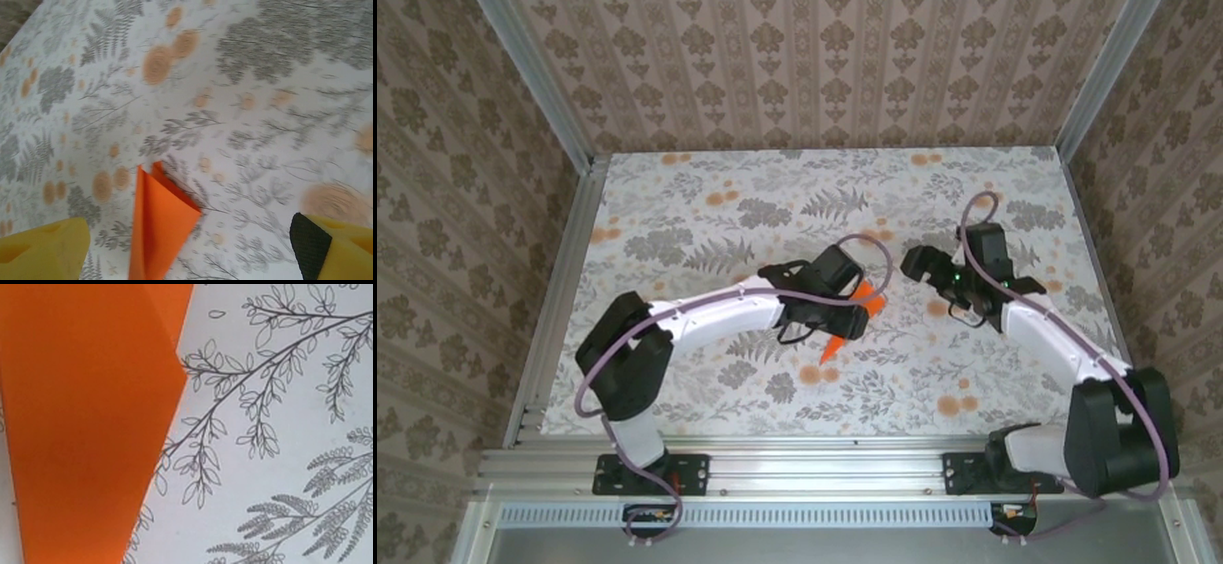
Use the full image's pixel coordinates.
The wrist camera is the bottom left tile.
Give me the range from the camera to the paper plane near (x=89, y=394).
Approximately 6.3 in.
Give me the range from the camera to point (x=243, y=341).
Approximately 7.0 in.
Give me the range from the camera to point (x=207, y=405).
Approximately 6.9 in.
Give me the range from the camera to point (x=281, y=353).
Approximately 7.1 in.
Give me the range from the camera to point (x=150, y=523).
Approximately 6.7 in.
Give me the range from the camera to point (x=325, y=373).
Approximately 7.3 in.
